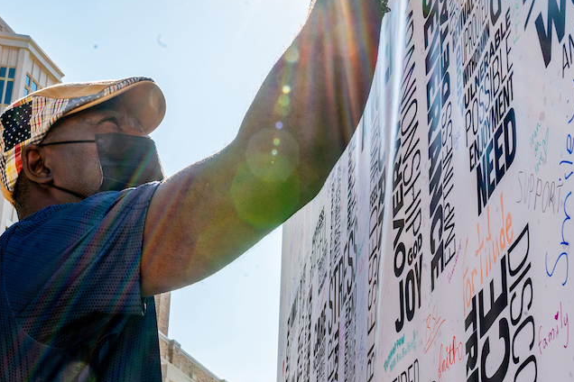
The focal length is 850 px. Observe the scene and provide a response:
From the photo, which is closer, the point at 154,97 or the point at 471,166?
the point at 471,166

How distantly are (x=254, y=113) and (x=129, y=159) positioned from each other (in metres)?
0.43

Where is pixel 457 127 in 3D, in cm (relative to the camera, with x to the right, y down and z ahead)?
(26, -10, 127)

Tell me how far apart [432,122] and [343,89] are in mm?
308

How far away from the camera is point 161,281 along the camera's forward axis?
121cm

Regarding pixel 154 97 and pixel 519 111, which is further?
pixel 154 97

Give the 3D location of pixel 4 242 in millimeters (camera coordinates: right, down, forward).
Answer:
(-433, 79, 1342)

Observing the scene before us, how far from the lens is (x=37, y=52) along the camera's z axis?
22.4 metres

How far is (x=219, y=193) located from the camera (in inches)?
44.0

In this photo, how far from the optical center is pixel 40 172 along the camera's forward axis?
1.51 m

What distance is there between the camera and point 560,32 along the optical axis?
882 millimetres

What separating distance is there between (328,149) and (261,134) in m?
0.10

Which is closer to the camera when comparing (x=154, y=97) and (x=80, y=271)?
(x=80, y=271)

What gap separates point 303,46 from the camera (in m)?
1.23

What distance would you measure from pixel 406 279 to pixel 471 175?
0.38 m

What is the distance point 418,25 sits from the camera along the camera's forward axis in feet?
5.30

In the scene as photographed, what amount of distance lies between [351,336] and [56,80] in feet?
73.2

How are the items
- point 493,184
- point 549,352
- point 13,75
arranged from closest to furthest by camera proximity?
point 549,352 → point 493,184 → point 13,75

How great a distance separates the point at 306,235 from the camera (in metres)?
3.60

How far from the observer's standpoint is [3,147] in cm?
155

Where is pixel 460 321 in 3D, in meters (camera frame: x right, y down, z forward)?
(0.25, 0.18, 1.19)

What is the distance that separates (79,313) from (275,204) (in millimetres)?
339

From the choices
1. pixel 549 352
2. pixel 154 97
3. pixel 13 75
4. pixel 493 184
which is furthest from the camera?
pixel 13 75
